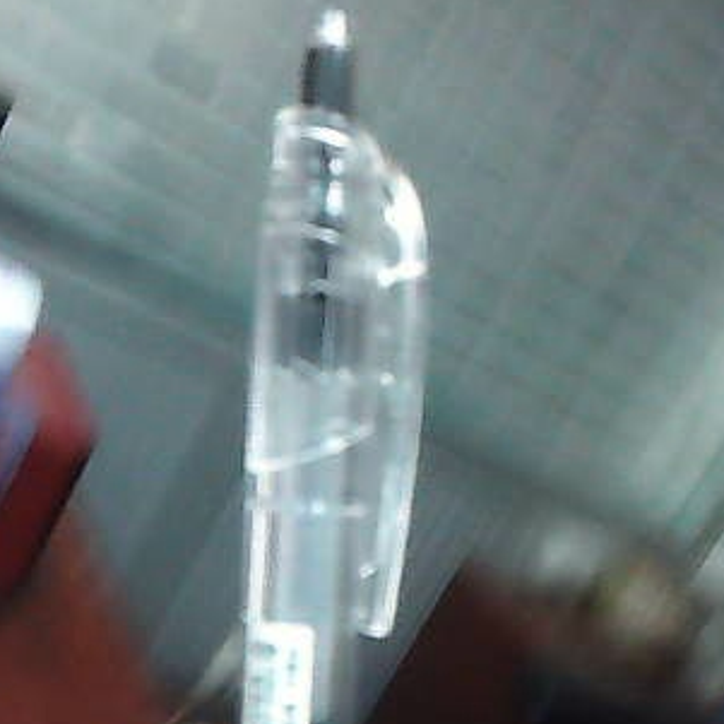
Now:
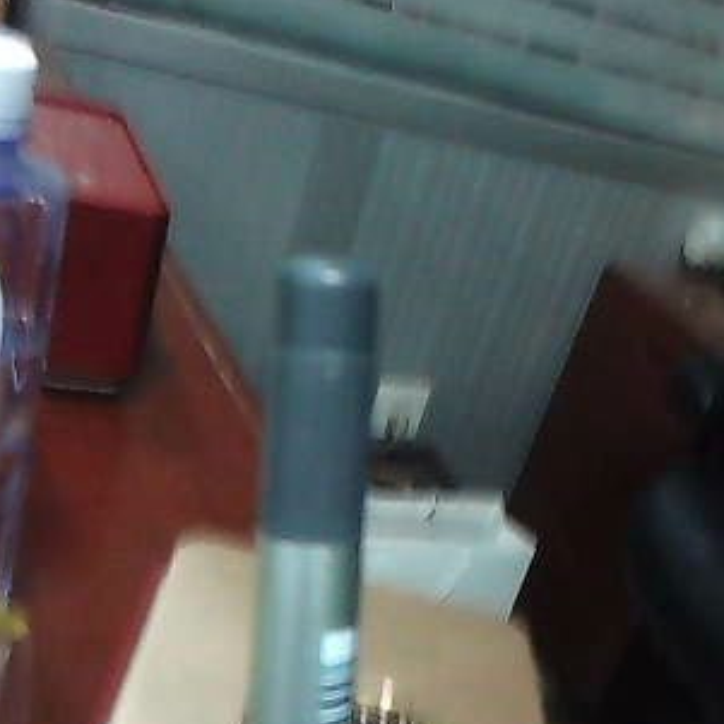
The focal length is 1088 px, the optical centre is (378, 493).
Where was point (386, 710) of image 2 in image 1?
out of view
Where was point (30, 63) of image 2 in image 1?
[26, 325]
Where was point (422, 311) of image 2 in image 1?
hidden
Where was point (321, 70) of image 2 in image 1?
[231, 341]
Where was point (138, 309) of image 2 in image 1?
[36, 536]
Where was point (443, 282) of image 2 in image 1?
hidden
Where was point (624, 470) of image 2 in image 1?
out of view
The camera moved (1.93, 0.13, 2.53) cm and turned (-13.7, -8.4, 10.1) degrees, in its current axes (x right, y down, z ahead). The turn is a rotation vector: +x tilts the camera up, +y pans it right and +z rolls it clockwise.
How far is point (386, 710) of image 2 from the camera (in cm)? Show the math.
In image 1: out of view, so can't triangulate
Estimated depth: about 22.7 cm
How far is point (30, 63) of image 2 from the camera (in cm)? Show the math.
In image 1: (26, 325)
Lens distortion: small
Without the rotation = (26, 325) rotated by (13.7, 8.4, -10.1) degrees = (132, 110)
Disparity in x = 132 - 30 = 102 px
Pixels from centre = 132 - 378 = -246 px
Depth = (focal length * move right - pixels from centre * move ahead) / disparity = (1088 * 1.93 - (-246) * 2.53) / 102 = (2099.84 - (-622.38)) / 102 = 2722.22 / 102 = 26.7 cm
